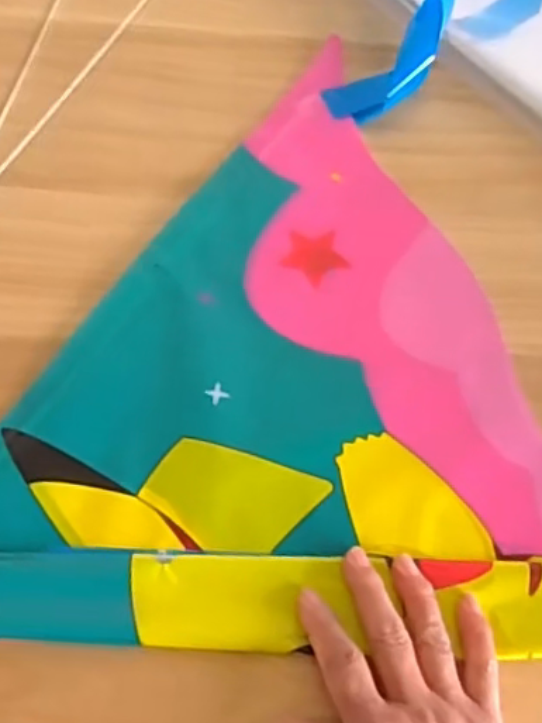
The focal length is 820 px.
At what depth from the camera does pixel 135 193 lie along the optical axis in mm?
542

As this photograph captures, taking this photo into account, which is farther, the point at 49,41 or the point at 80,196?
the point at 49,41

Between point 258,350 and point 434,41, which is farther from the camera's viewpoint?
point 434,41

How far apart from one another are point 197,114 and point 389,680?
390 millimetres

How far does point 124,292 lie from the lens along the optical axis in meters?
0.496

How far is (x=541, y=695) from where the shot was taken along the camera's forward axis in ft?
1.344

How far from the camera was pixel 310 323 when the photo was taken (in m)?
0.499

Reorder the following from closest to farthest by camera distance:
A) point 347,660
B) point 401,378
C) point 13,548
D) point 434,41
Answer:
point 347,660 → point 13,548 → point 401,378 → point 434,41

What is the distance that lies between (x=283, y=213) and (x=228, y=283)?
2.49 inches

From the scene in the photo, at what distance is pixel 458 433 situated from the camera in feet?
1.540

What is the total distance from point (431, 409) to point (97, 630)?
0.221 metres

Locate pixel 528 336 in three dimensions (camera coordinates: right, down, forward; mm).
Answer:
(168, -15, 537)

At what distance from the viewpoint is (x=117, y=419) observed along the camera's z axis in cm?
46.3

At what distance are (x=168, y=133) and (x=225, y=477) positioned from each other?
0.818 ft

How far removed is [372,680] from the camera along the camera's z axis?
382mm

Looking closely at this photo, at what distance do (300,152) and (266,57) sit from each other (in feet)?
0.336

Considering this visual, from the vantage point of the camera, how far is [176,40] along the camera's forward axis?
59.2 cm

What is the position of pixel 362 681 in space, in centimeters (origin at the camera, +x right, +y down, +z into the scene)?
(4.3, 15.2, 38.1)

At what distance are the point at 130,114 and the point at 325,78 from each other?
0.140m

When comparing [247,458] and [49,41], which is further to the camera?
[49,41]

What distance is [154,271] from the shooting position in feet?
1.658

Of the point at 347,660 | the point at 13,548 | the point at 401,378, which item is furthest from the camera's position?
the point at 401,378

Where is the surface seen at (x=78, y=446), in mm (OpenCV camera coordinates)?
(-107, 48, 455)
